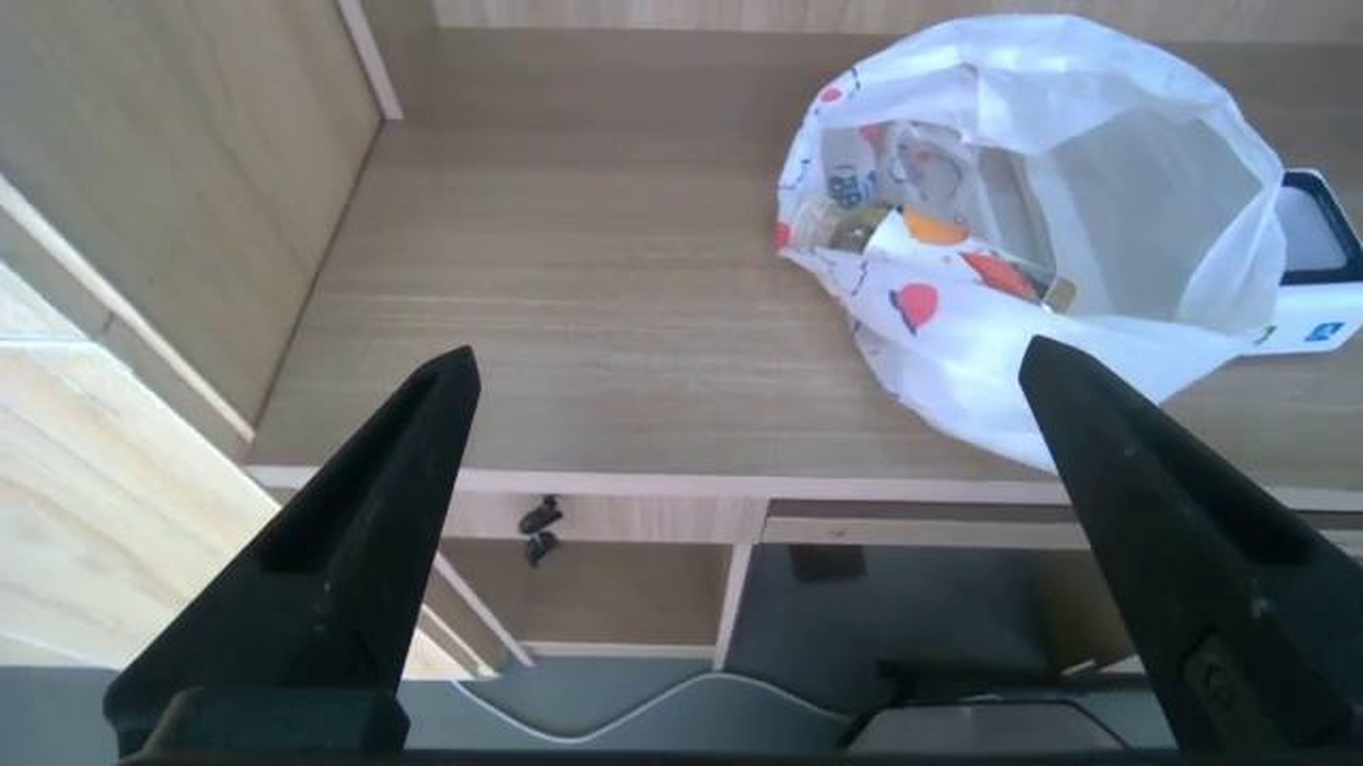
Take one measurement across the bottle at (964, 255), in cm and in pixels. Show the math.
Real size: about 17.5 cm
Edges: (797, 214), (1070, 282)
Size in pixels = sqrt((1070 - 797)^2 + (282 - 214)^2) = 281 px
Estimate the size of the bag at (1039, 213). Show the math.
Real size: about 25.8 cm
Edges: (863, 352), (1211, 79)
Size in pixels = sqrt((1211 - 863)^2 + (352 - 79)^2) = 442 px
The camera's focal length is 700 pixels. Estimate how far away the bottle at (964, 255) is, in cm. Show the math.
Distance = focal length * real size / size in pixels = 700 * 17.5 / 281 = 43.6 cm
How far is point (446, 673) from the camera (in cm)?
90.7
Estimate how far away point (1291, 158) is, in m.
0.596
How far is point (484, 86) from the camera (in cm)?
61.3
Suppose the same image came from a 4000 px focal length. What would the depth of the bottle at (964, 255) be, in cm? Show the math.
Distance = focal length * real size / size in pixels = 4000 * 17.5 / 281 = 249.1 cm
